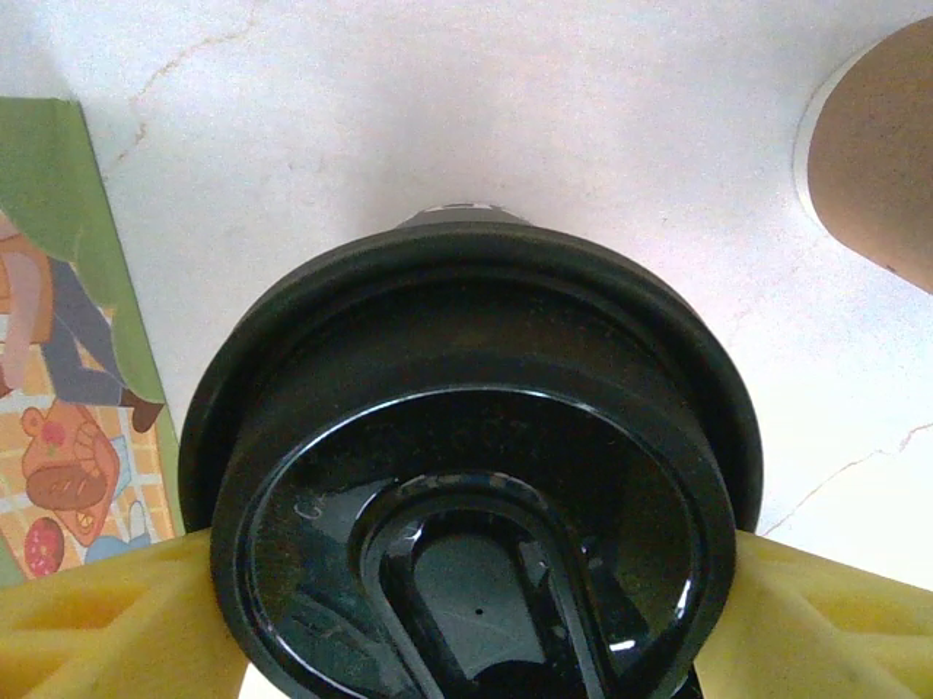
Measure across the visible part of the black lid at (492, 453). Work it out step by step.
Physical size ≈ 8.6 cm
Edges: (182, 453), (760, 453)
Size in pixels = 760 - 182 = 578 px
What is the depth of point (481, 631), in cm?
8.0
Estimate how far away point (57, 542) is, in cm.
14.7
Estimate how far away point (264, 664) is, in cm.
8.3
